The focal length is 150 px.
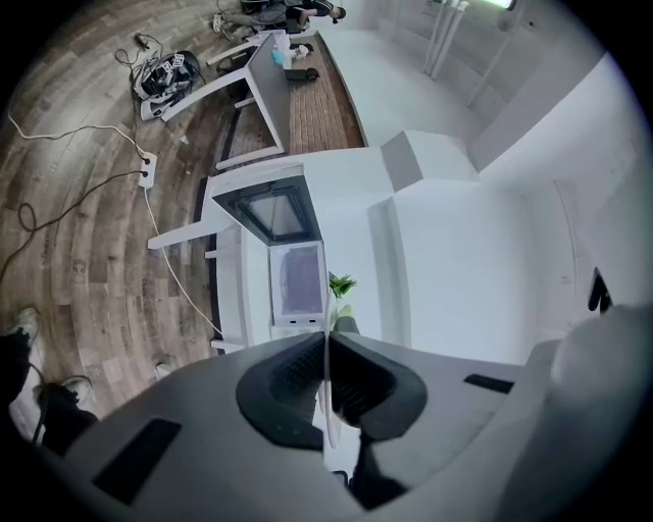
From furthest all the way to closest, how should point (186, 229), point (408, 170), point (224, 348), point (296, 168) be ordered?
1. point (224, 348)
2. point (408, 170)
3. point (186, 229)
4. point (296, 168)

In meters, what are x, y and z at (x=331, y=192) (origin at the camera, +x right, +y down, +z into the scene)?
(0.027, -0.417, 0.900)

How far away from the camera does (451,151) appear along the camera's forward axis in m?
0.749

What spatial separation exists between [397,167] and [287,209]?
0.853 m

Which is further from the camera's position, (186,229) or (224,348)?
(224,348)

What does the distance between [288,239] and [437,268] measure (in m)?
0.895

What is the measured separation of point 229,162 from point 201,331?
4.812 feet

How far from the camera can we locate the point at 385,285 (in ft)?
3.294

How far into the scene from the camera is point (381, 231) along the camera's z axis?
104.8 centimetres

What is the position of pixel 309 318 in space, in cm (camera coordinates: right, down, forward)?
(-6.6, 22.9, 57.3)

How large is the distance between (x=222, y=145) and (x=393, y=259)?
195.1 centimetres

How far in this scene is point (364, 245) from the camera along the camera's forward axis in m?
1.043

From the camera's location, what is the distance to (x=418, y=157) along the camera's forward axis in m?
0.746

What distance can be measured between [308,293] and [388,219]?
2.655ft

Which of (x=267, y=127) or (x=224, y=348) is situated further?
(x=267, y=127)

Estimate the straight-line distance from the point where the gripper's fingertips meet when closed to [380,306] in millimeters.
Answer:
985

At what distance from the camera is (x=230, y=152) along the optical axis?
1.213 meters

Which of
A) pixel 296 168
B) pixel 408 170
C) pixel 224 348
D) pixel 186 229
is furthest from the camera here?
pixel 224 348

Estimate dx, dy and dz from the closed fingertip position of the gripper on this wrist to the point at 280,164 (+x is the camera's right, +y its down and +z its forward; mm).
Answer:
(-106, -255, 178)

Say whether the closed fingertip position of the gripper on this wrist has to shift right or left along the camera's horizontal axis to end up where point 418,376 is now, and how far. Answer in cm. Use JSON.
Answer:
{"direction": "right", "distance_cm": 3.0}

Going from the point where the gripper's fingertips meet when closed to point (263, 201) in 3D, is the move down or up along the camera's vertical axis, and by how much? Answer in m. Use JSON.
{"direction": "up", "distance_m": 0.197}

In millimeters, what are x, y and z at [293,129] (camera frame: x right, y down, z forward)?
(-328, -1281, 1233)

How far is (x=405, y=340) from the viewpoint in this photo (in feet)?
2.962

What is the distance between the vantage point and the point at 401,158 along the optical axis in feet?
2.694

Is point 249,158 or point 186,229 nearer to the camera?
point 186,229

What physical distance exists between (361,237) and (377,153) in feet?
2.017

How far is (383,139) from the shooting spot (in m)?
1.021
